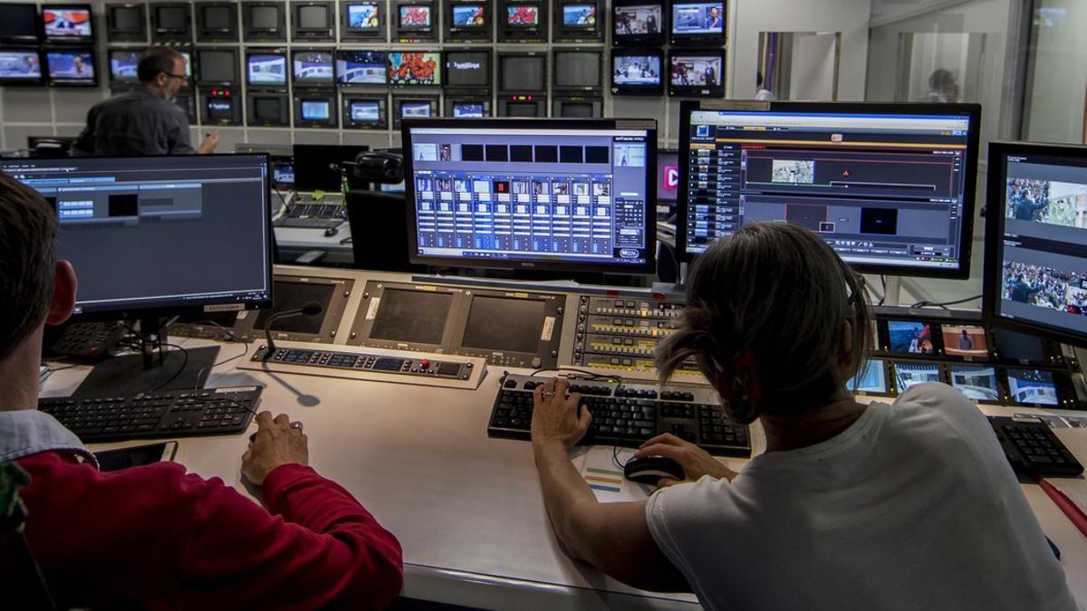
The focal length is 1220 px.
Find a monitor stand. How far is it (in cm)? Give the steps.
Position in the image: (150, 367)
Endpoints: (72, 393), (217, 351)
Size in pixels = sqrt((217 - 72)^2 + (393 - 351)^2) = 151 px
True size: about 27.6 cm
Depth = focal length * true size / size in pixels = 1220 * 27.6 / 151 = 223.0 cm
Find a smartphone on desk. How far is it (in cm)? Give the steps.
Position in the image: (136, 455)
Endpoints: (98, 463), (176, 449)
Size in pixels = sqrt((176 - 98)^2 + (463 - 449)^2) = 79 px
True size: about 12.3 cm
Depth = focal length * true size / size in pixels = 1220 * 12.3 / 79 = 189.9 cm
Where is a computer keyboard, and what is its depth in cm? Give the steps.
Position in the image: (626, 414)
Endpoints: (495, 402), (745, 426)
Size in pixels = sqrt((745 - 495)^2 + (426 - 402)^2) = 251 px
True size: about 40.9 cm
Depth = focal length * true size / size in pixels = 1220 * 40.9 / 251 = 198.8 cm
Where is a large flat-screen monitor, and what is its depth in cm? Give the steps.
Position in the image: (836, 179)
Endpoints: (681, 162), (973, 195)
Size in pixels = sqrt((973 - 681)^2 + (195 - 162)^2) = 294 px
True size: about 51.9 cm
Depth = focal length * true size / size in pixels = 1220 * 51.9 / 294 = 215.4 cm
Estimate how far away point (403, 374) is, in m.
2.22
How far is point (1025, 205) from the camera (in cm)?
199.3
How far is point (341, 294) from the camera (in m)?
2.40
